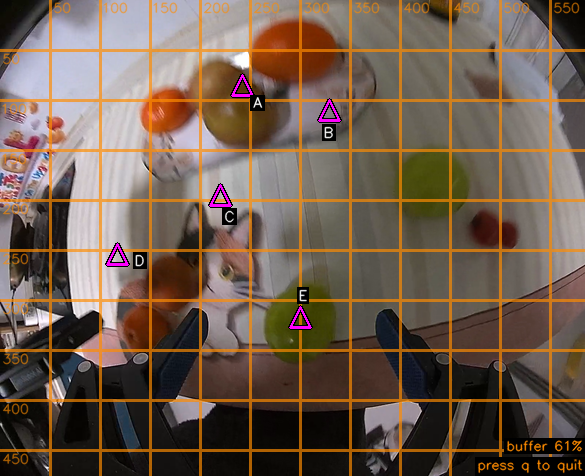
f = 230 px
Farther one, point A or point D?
Point D.
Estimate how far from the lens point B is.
~183 mm.
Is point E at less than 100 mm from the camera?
Nope.
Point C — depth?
~216 mm.
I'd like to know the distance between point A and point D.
~283 mm.
